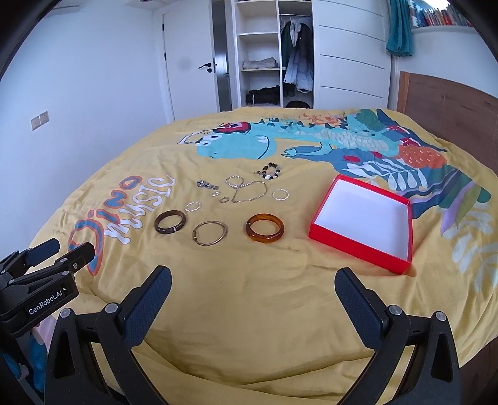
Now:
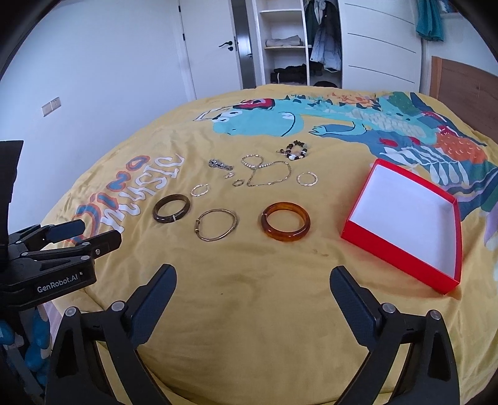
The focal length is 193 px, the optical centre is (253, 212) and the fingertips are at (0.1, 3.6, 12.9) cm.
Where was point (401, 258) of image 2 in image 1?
[360, 249]
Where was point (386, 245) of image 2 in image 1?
[346, 240]
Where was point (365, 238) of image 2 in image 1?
[328, 236]
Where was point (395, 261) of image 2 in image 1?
[354, 252]
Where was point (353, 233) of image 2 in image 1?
[318, 233]
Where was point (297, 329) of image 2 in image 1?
[280, 305]
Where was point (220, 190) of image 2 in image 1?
[210, 206]
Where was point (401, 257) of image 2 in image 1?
[360, 249]
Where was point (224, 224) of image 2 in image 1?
[216, 232]
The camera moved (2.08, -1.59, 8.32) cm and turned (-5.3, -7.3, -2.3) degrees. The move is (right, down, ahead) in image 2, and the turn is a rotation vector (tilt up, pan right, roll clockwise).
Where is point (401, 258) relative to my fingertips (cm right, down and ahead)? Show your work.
Match in image 1: (360, 249)
Lens distortion: too large to triangulate
Depth: about 18.7 cm
Right of the camera: about 19.1 cm
Down from the camera: about 5.8 cm
From the fingertips = (right, down, depth) - fingertips = (19.1, 5.8, 18.7) - (0.1, 3.6, 12.9) = (19.0, 2.2, 5.8) cm
Between the fingers? no
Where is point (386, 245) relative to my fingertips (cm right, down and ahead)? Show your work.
Match in image 1: (346, 240)
Lens distortion: too large to triangulate
Depth: about 19.8 cm
Right of the camera: about 16.9 cm
Down from the camera: about 4.2 cm
From the fingertips = (right, down, depth) - fingertips = (16.9, 4.2, 19.8) - (0.1, 3.6, 12.9) = (16.8, 0.6, 6.9) cm
Between the fingers? no
